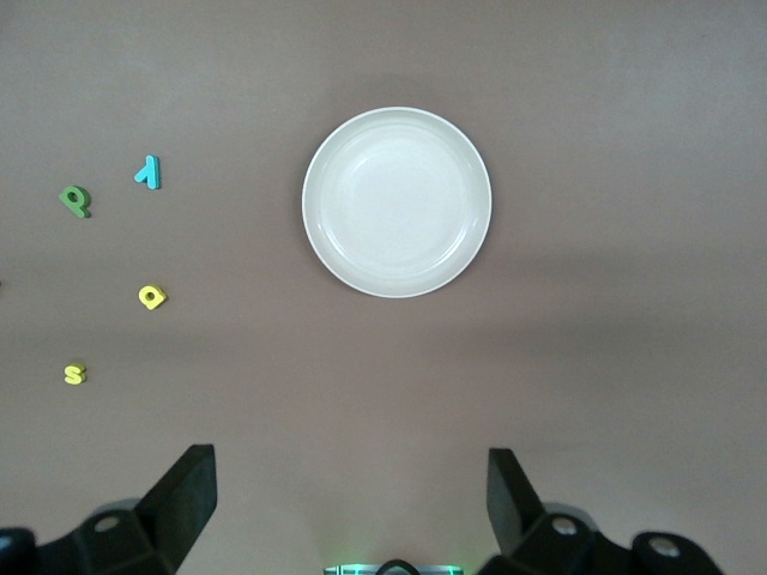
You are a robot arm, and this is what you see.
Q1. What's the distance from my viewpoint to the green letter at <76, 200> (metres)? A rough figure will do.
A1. 0.51

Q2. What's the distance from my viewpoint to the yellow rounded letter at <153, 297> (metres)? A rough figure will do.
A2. 0.54

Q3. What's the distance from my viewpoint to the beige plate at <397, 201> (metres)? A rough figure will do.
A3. 0.51

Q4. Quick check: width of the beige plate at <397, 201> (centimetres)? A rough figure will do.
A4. 20

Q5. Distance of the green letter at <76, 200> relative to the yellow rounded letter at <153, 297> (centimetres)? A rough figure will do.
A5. 13

